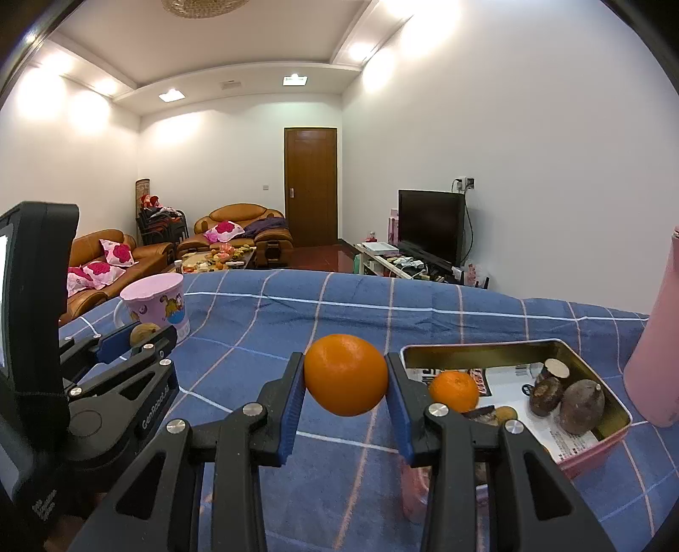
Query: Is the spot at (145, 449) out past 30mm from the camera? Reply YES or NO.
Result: YES
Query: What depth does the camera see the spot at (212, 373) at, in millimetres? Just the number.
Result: 249
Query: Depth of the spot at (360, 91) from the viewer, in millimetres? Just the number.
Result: 2852
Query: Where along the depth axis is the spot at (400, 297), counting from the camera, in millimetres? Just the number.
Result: 319
